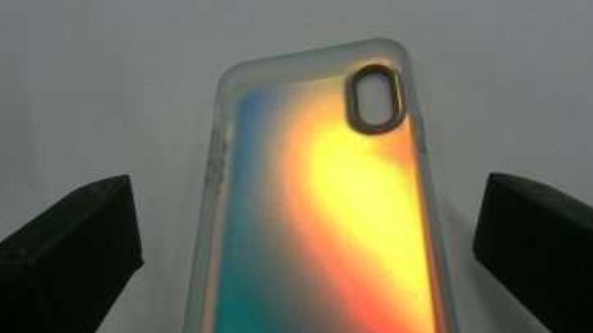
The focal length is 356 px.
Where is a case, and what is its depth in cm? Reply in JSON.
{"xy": [327, 245], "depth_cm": 11.3}
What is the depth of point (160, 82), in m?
0.168
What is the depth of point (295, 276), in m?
0.110
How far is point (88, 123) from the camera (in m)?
0.165
